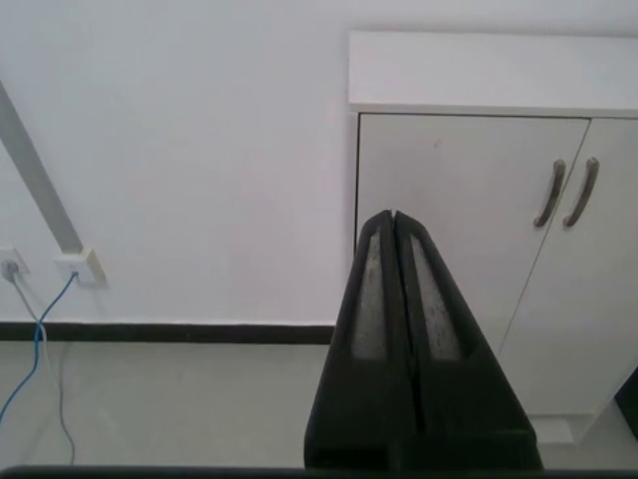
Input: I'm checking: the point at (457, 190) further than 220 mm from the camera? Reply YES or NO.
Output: YES
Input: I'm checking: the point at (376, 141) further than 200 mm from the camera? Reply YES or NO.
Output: YES
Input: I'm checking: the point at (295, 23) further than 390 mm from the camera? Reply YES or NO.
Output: YES
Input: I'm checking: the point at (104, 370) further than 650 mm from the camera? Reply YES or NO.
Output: YES
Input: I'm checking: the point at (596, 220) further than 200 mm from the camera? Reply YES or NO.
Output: YES
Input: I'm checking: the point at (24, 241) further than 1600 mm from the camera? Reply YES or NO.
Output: NO
